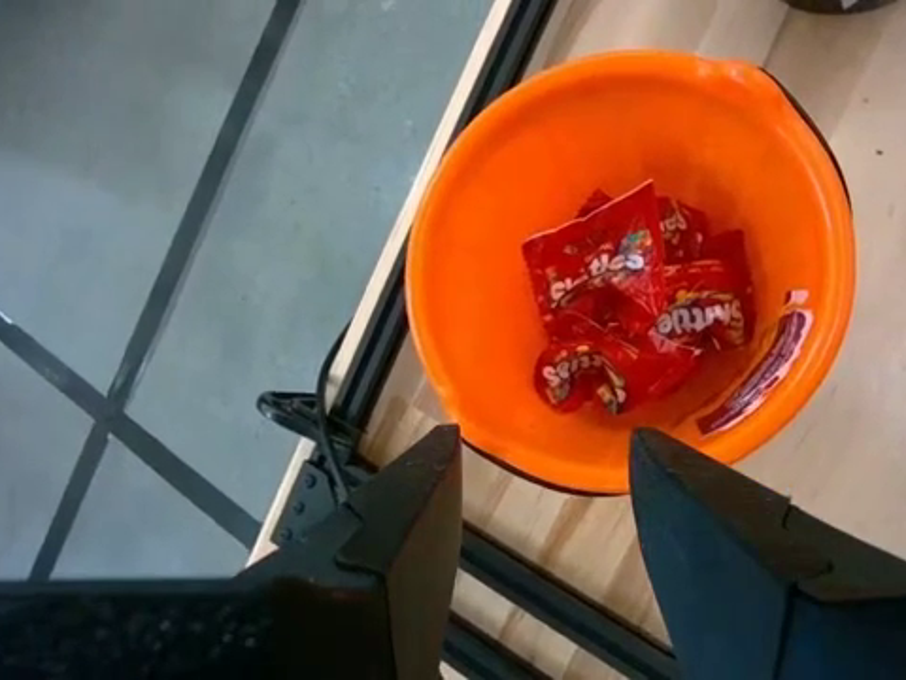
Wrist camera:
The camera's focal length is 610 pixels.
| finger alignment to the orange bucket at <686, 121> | 6.9 cm right, 5.7 cm up |
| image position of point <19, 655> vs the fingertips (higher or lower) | lower |
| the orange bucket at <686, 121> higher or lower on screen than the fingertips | higher |
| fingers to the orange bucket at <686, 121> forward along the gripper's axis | 17.1 cm |
